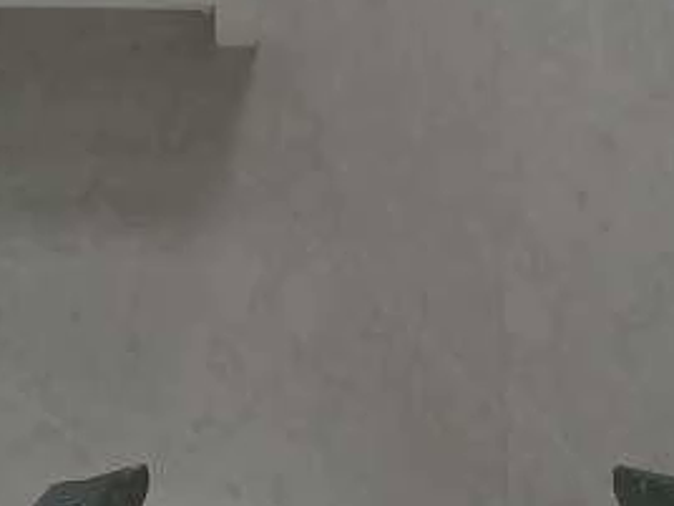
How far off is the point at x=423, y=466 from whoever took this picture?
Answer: About 66.8 cm.
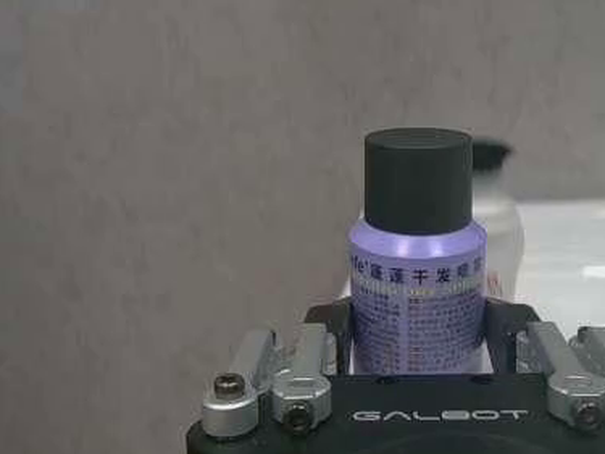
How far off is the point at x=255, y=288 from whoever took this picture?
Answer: About 58.9 cm.
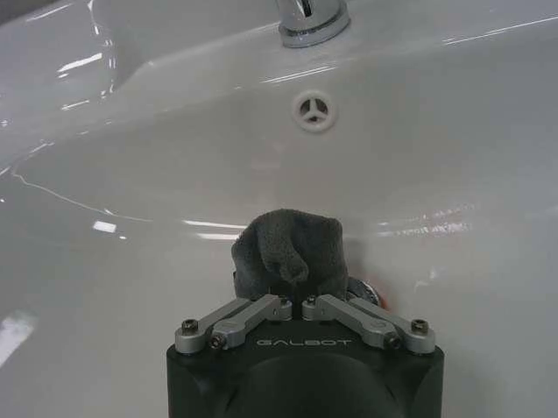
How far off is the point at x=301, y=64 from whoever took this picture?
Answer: About 22.6 cm.
